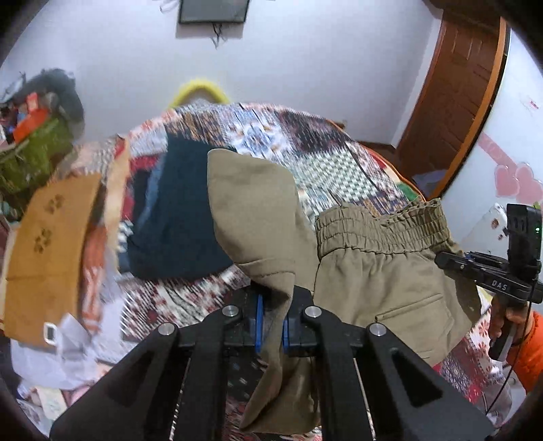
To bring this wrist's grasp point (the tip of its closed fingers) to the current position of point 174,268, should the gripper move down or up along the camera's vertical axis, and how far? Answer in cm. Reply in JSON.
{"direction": "down", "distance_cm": 4.5}

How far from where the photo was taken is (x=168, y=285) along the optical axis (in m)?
0.313

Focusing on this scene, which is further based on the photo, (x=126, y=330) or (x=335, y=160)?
(x=335, y=160)

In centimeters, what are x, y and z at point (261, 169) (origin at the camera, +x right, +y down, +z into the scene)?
(-0.6, -2.8, 11.6)

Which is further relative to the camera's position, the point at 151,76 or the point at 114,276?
the point at 151,76

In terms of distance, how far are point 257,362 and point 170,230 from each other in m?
0.249

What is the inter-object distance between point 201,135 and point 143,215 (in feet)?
1.057

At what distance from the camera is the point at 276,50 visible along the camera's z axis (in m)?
1.073

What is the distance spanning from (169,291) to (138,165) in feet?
1.083

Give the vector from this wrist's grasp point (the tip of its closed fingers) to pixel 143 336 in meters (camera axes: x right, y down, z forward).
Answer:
(-0.188, 0.138, 0.096)

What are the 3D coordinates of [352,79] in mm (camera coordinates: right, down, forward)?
(673, -1174, 1385)

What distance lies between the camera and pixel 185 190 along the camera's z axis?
1.255ft

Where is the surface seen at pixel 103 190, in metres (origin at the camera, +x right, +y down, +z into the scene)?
(-0.521, -0.086, 0.484)

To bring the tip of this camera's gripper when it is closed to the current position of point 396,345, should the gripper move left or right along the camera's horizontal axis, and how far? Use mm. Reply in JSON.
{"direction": "right", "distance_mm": 43}

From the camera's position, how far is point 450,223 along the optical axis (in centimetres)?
107.1

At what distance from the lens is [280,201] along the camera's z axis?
0.114 metres

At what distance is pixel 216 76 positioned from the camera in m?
1.099

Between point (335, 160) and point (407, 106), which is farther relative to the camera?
point (407, 106)

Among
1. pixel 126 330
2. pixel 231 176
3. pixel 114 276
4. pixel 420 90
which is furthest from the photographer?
pixel 420 90

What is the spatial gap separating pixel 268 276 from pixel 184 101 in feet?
4.770

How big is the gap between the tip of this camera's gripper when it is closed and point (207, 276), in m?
0.232

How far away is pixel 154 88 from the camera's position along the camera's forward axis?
990mm

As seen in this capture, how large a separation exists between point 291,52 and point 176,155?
1275mm

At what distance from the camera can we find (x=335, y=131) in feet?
2.188

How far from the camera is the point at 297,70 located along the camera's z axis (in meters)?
1.228

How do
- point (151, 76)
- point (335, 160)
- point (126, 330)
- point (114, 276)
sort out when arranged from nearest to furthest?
point (126, 330) < point (114, 276) < point (335, 160) < point (151, 76)

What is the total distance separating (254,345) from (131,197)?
0.458 meters
